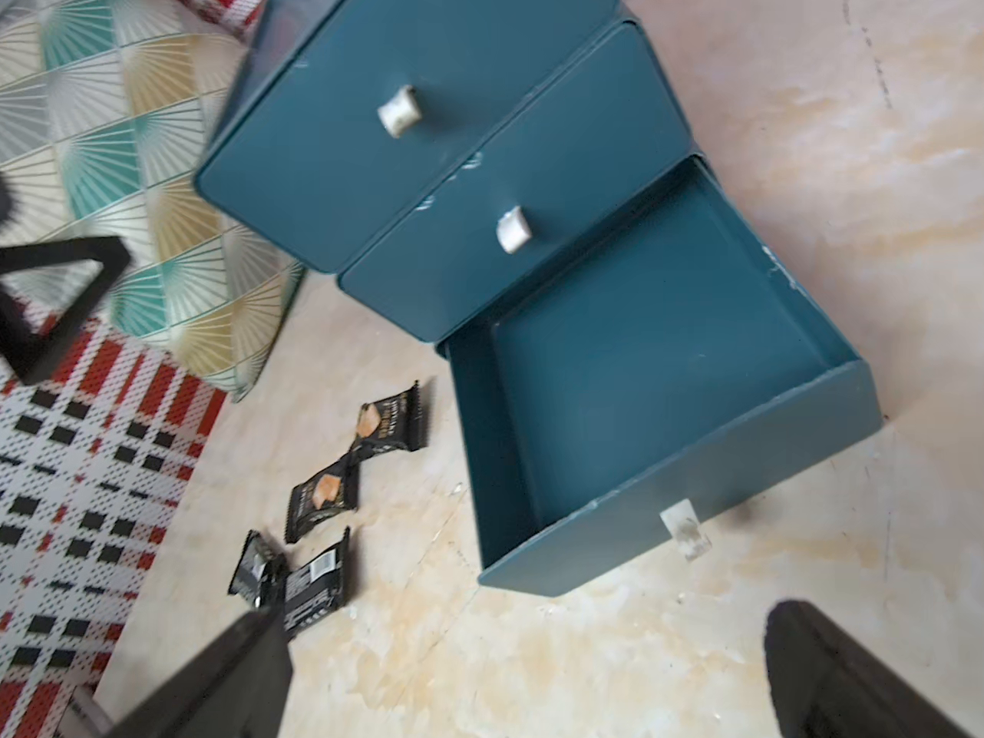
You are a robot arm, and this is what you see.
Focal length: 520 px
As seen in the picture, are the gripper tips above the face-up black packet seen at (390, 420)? No
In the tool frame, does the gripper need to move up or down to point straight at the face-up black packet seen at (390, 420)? down
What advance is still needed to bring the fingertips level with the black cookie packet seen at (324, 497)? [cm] 27.1
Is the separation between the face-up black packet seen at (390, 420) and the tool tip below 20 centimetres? No
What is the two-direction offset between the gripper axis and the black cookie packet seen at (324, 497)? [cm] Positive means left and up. +16.5, -20.3
